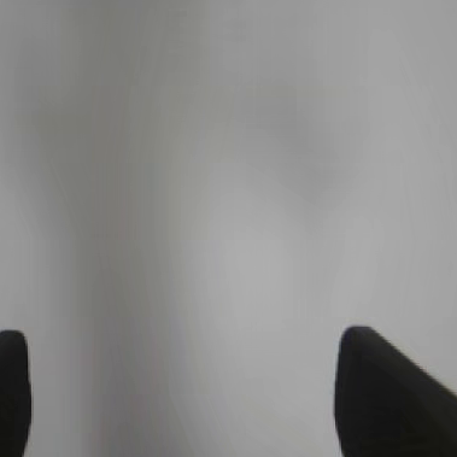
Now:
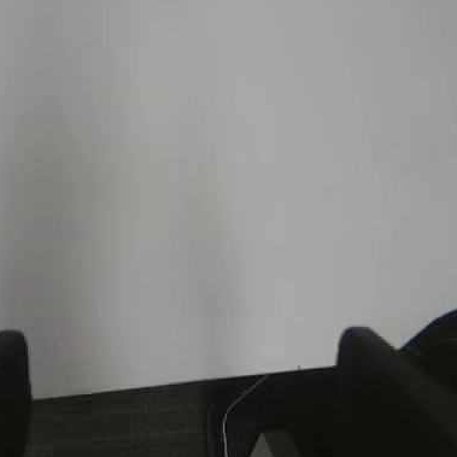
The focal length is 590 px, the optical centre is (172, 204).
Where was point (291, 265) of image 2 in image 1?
hidden
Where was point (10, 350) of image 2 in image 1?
on the gripper
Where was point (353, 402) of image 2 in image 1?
on the gripper
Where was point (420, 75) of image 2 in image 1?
out of view
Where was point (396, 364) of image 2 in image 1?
on the gripper
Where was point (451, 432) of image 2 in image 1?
on the gripper
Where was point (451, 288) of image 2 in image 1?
out of view
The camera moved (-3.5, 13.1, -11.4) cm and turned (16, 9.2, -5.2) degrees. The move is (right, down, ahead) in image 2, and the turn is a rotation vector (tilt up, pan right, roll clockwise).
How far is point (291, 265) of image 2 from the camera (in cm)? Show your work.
In image 1: hidden, so can't triangulate
Depth ≈ 35.1 cm
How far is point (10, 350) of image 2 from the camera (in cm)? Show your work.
In image 1: it moves with the camera, so can't triangulate
Depth ≈ 10.8 cm
